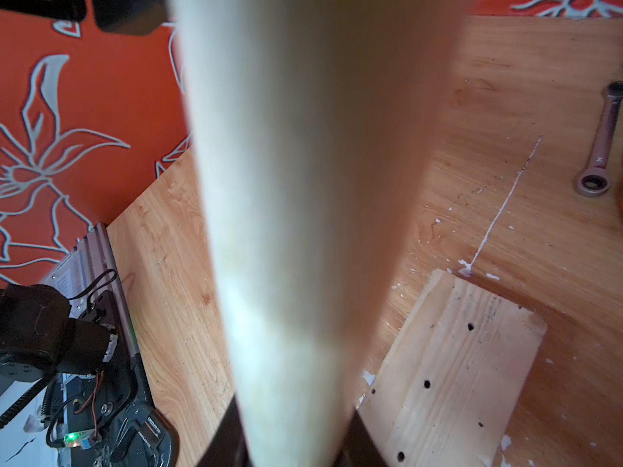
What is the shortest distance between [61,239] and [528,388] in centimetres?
78.2

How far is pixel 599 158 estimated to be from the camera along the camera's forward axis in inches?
10.69

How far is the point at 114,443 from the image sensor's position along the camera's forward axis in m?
0.291

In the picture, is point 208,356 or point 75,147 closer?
point 208,356

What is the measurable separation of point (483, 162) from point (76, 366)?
1.823ft

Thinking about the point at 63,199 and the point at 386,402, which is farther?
the point at 63,199

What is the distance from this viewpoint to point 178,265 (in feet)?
1.336

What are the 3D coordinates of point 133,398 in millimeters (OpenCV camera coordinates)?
(-225, 194, 317)

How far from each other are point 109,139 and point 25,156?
0.450ft

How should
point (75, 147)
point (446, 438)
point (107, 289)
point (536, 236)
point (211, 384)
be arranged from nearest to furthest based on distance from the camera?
1. point (446, 438)
2. point (536, 236)
3. point (211, 384)
4. point (107, 289)
5. point (75, 147)

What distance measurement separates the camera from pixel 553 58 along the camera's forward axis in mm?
351

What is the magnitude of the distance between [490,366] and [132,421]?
368 millimetres

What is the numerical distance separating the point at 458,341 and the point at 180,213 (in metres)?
0.455

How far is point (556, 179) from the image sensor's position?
28.1 cm

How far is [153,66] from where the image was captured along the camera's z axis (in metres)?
0.496

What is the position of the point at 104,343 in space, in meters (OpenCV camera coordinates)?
(-0.291, 0.144, 0.347)

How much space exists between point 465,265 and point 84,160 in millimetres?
673

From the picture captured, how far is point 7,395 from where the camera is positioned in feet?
1.310

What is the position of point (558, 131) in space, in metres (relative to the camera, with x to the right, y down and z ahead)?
(0.266, -0.103, 0.303)

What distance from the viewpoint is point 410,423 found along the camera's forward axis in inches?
7.67

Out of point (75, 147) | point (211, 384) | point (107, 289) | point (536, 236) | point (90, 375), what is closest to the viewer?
point (536, 236)

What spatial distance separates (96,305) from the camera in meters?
0.412

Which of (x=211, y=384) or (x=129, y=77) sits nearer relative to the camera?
(x=211, y=384)
